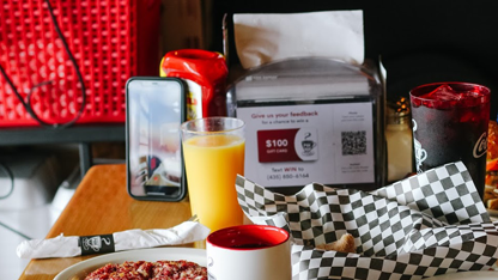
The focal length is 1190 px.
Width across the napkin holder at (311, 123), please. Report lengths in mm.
Something like 213 millimetres.
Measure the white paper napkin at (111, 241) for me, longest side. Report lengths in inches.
close to 8.7 inches
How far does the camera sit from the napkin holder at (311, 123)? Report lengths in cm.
It's roughly 155.0 centimetres from the lens.
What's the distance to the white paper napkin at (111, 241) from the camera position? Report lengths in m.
Close to 1.370 metres.
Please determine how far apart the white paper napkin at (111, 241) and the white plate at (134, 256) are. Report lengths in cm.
That's roughly 6.3 centimetres.
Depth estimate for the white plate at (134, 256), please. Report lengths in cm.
I'd say 131.8 centimetres.
